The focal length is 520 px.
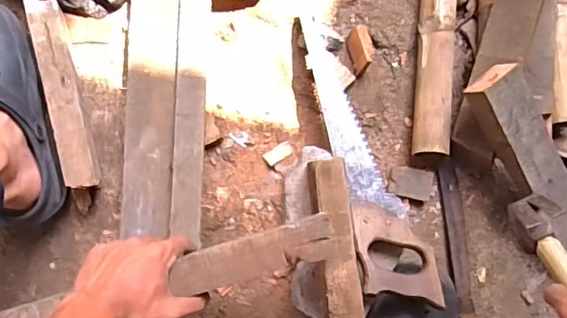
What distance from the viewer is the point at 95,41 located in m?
0.700

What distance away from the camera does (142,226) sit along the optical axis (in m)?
0.632

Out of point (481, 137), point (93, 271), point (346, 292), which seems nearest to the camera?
point (93, 271)

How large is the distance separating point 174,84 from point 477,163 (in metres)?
0.440

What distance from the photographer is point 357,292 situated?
0.573m

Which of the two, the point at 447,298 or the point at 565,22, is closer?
the point at 447,298

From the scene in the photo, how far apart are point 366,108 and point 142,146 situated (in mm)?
317

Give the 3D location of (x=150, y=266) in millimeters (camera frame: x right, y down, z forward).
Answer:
(-126, 102, 480)

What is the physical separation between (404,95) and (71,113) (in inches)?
17.55

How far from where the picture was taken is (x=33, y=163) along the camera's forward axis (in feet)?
1.969

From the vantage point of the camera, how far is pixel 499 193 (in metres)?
0.749

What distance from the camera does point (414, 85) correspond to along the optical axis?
747 millimetres

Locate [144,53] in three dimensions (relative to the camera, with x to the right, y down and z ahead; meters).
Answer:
(-0.180, -0.134, 0.671)

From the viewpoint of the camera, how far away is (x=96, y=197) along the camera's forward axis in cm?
67.1

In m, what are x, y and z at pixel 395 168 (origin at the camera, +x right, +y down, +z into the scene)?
(0.159, 0.015, 0.740)

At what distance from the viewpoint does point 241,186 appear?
2.314 feet

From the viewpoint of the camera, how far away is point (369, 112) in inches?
29.43

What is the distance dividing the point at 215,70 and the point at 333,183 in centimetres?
26.1

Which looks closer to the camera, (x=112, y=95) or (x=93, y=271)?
(x=93, y=271)

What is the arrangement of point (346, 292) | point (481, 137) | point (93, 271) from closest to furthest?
1. point (93, 271)
2. point (346, 292)
3. point (481, 137)

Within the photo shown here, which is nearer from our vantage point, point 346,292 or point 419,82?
point 346,292

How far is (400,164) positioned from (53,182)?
1.519 ft

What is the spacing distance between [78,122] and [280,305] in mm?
347
